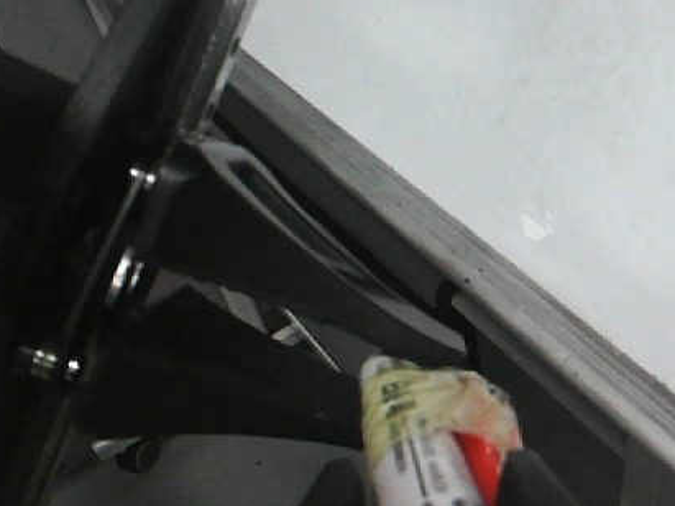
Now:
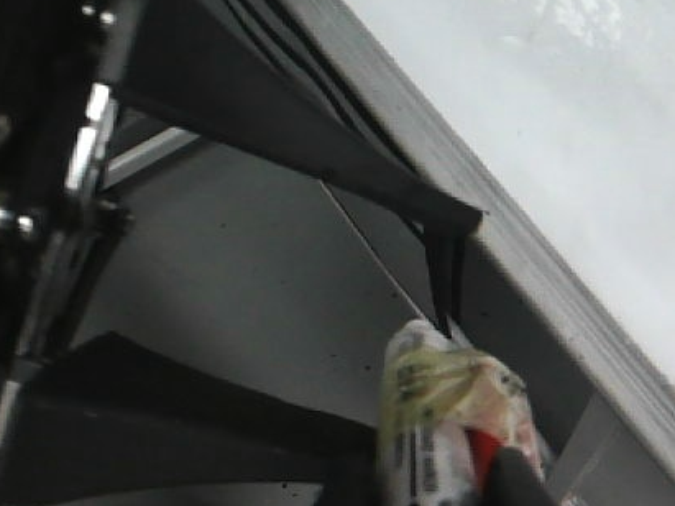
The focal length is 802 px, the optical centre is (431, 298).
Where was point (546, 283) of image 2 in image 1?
[536, 317]
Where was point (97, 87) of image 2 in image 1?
moved
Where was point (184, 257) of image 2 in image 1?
[220, 501]
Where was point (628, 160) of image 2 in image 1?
[593, 195]
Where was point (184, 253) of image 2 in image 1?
[220, 497]
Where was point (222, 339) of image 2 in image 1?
out of view
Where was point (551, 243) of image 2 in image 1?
[537, 283]
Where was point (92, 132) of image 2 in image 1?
moved
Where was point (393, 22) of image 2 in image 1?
[390, 138]
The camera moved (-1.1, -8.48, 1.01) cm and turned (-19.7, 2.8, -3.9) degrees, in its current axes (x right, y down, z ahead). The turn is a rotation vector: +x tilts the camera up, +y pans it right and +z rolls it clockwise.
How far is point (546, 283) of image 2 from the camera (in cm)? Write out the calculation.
Same point in image 1: (536, 317)
Lens distortion: small
Without the rotation = (536, 317) rotated by (19.7, -2.8, 3.9) degrees = (509, 39)
Disparity in y = 39 − 283 = -244 px
Pixels from centre = 39 − 298 = -259 px
Depth = (focal length × move down − pixels from centre × move ahead) / disparity = (802 × (-8.48) − (-259) × 1.01) / (-244) = (-6800.96 − (-261.59)) / (-244) = -6539.37 / (-244) = 26.8 cm
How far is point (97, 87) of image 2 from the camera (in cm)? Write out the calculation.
Same point in image 1: it moved, so can't triangulate
Depth by eye ≈ 13.5 cm
